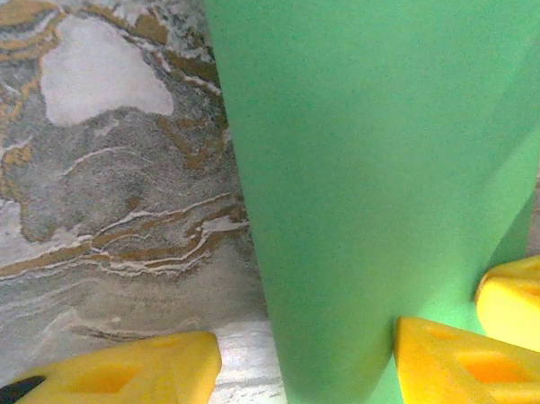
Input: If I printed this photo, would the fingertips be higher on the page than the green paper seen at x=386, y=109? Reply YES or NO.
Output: NO
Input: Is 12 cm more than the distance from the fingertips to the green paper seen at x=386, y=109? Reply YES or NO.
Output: YES
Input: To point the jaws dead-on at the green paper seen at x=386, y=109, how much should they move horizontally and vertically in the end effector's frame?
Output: 1.9 cm right / 5.7 cm up
